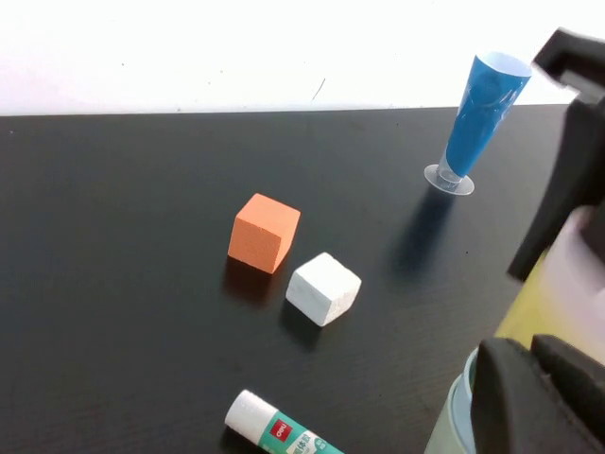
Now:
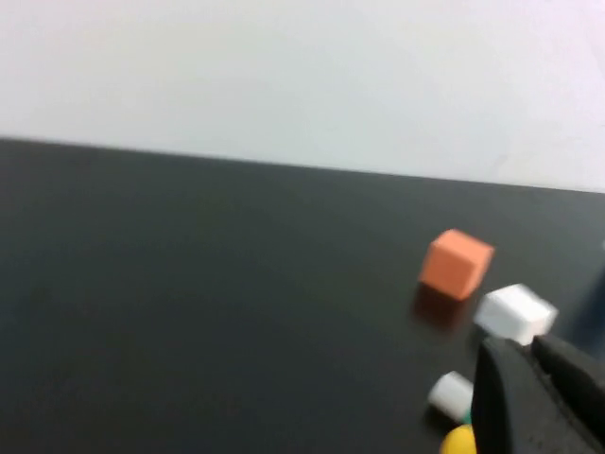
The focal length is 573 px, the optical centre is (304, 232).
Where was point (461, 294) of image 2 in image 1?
[272, 267]
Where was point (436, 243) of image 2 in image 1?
[241, 216]
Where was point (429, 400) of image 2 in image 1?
[226, 421]
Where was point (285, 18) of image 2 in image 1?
out of view
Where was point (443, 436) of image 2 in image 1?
out of view
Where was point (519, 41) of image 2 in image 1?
out of view
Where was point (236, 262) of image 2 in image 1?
out of view
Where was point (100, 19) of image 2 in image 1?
out of view
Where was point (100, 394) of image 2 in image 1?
out of view
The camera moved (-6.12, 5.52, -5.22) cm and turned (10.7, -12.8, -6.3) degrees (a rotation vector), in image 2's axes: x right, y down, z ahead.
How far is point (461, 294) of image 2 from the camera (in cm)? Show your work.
In image 1: (272, 267)
Lens distortion: small
With the camera's turn undone = (272, 267) rotated by (-10.7, 12.8, 6.3) degrees = (392, 382)
Parallax in y = 382 - 294 = 88 px
Pixels from centre = 382 - 232 = 150 px
Depth = (focal length * move down - pixels from centre * move ahead) / parallax = (573 * 5.52 - 150 * (-5.22)) / 88 = (3162.96 - (-783)) / 88 = 3945.96 / 88 = 44.8 cm
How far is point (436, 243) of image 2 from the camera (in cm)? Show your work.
In image 1: (241, 216)
Lens distortion: small
With the camera's turn undone = (241, 216) rotated by (-10.7, 12.8, 6.3) degrees = (366, 324)
Parallax in y = 324 - 243 = 81 px
Pixels from centre = 324 - 232 = 92 px
Depth = (focal length * move down - pixels from centre * move ahead) / parallax = (573 * 5.52 - 92 * (-5.22)) / 81 = (3162.96 - (-480.24)) / 81 = 3643.2 / 81 = 45.0 cm
